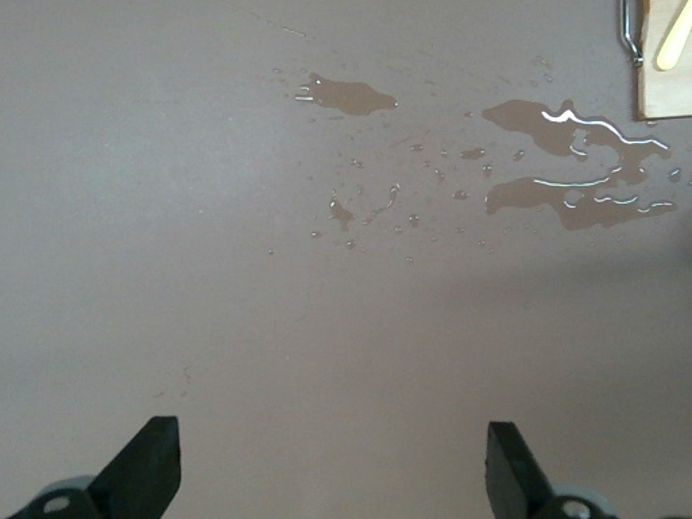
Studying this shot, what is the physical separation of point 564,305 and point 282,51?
1.460 ft

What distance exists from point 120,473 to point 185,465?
62.0cm

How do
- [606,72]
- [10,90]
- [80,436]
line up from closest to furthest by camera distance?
[606,72] < [10,90] < [80,436]

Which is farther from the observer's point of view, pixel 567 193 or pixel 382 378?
pixel 382 378

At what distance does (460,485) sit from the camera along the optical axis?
0.667 metres

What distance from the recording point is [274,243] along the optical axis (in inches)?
24.68

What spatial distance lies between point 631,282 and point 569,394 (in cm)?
15.7

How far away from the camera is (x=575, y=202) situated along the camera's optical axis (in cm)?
60.1

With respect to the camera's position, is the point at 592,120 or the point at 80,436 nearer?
the point at 592,120

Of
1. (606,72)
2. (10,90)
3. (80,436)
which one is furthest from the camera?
(80,436)

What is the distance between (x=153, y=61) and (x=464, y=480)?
0.634 m

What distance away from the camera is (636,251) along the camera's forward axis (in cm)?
60.6

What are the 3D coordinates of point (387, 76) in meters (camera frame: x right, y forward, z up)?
(0.048, 0.588, 0.208)

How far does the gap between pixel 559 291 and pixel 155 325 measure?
0.493 metres

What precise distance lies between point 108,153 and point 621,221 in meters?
0.608

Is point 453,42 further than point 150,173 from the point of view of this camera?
No

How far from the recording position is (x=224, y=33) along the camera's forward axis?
58.9 centimetres

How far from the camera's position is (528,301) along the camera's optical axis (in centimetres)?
62.3

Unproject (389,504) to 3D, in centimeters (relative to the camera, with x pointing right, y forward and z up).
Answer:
(5.6, 67.6, -31.8)

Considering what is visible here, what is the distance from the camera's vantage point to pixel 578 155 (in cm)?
59.1

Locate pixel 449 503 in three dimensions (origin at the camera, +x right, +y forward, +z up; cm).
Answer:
(13.4, 67.2, -31.6)

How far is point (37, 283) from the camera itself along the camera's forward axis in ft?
2.129

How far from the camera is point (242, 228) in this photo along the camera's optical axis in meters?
0.626
